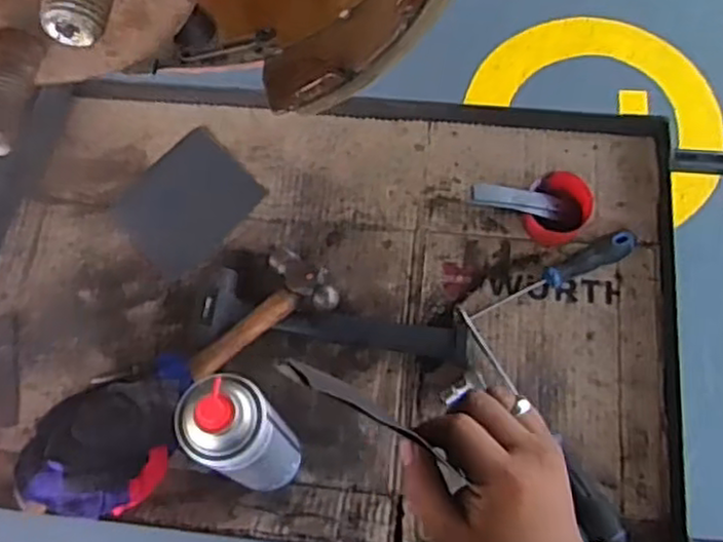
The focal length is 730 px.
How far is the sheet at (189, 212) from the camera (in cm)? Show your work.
Edge pixels: (139, 251), (236, 159)
True span ≈ 14.5 cm
Span in the image = sqrt((236 - 139)^2 + (251 - 159)^2) = 134 px
Distance = focal length * true span / span in the image = 730 * 14.5 / 134 = 79.0 cm
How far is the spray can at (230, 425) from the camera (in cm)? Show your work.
Edge pixels: (177, 403), (301, 462)
True span ≈ 11.0 cm
Span in the image = sqrt((301 - 177)^2 + (462 - 403)^2) = 137 px
Distance = focal length * true span / span in the image = 730 * 11.0 / 137 = 58.6 cm
